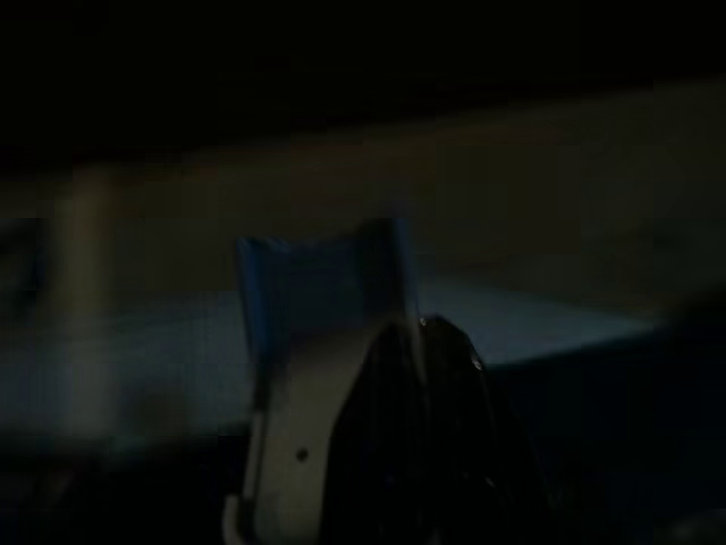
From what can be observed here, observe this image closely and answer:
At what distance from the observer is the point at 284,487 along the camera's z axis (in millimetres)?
109

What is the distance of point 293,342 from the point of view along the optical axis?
0.454 feet

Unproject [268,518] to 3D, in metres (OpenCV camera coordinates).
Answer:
(-0.024, 0.060, 0.106)

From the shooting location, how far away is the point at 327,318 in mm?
138

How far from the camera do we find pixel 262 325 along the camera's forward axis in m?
0.14

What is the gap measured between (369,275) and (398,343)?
0.05m

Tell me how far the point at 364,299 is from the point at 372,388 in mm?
56

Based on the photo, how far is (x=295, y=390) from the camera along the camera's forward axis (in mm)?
130

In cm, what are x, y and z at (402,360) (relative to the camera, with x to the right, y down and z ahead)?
(0.6, 1.9, 9.0)

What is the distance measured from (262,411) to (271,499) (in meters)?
0.03

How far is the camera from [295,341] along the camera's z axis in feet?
0.45

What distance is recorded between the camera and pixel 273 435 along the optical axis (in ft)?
0.40

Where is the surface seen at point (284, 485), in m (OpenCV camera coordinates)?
(-0.021, 0.053, 0.109)

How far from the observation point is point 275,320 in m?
0.14

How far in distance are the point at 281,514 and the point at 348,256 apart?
0.07m

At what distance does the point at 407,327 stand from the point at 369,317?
0.122 ft

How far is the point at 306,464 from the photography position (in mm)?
111

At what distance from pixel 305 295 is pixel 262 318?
0.051 ft
